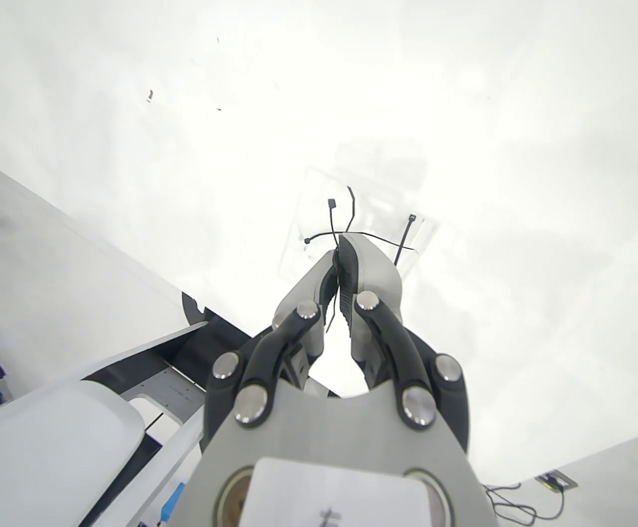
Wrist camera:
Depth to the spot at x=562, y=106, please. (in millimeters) About 128 mm from the camera.
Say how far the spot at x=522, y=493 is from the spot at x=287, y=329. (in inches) I'd say 71.4 in.
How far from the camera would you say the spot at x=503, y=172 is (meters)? About 0.148 m from the camera.
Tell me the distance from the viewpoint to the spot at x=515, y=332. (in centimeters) Approximately 18.4 cm.
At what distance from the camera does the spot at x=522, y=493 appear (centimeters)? Its depth is about 108.7 cm.
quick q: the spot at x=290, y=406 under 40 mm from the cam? No
